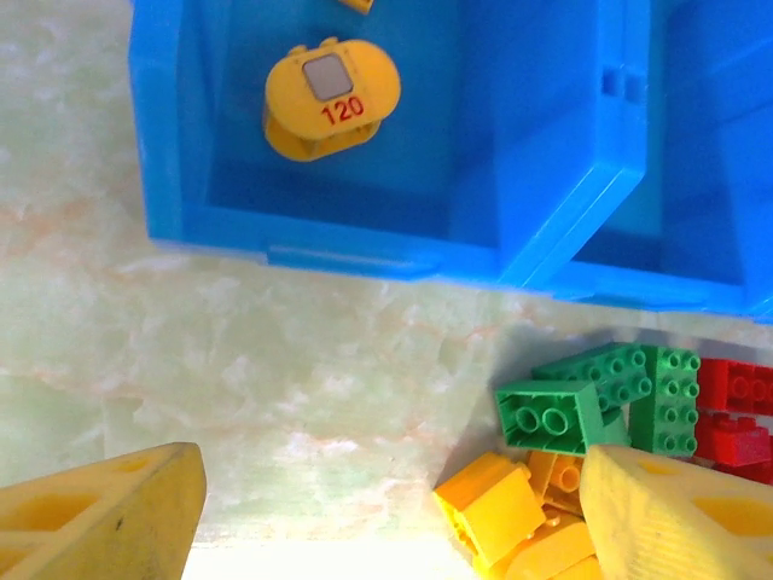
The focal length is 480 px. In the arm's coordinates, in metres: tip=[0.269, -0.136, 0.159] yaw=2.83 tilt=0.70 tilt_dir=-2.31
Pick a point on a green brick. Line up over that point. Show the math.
Green brick: pixel (548, 416)
Where the gripper would land: (294, 383)
Offset right in the picture ≈ 0.124 m
Offset up in the picture ≈ -0.015 m
Picture right, in the arm's axes = (cos(yaw), sin(yaw)) = (cos(2.83), sin(2.83)) = (-0.952, 0.307)
Picture up, in the arm's axes = (-sin(yaw), cos(yaw)) = (-0.307, -0.952)
Move = offset right × picture right + offset up × picture up = 0.124 × (-0.952, 0.307) + (-0.015) × (-0.307, -0.952) = (-0.113, 0.052) m
New position = tip + move = (0.269, -0.136) + (-0.113, 0.052) = (0.156, -0.084) m
Distance to move = √((-0.113)² + 0.052²) = 0.124 m
Already lined up (within 0.02 m)? 0.124 ≥ 0.02, so no
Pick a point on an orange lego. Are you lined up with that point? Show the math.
Orange lego: pixel (489, 504)
Where the gripper would land: (294, 383)
Offset right in the picture ≈ 0.090 m
Offset up in the picture ≈ -0.055 m
Picture right, in the arm's axes = (cos(yaw), sin(yaw)) = (cos(2.83), sin(2.83)) = (-0.952, 0.307)
Picture up, in the arm's axes = (-sin(yaw), cos(yaw)) = (-0.307, -0.952)
Move = offset right × picture right + offset up × picture up = 0.090 × (-0.952, 0.307) + (-0.055) × (-0.307, -0.952) = (-0.069, 0.080) m
New position = tip + move = (0.269, -0.136) + (-0.069, 0.080) = (0.200, -0.056) m
Distance to move = √((-0.069)² + 0.080²) = 0.106 m
Lined up (within 0.02 m)? 0.106 ≥ 0.02, so no
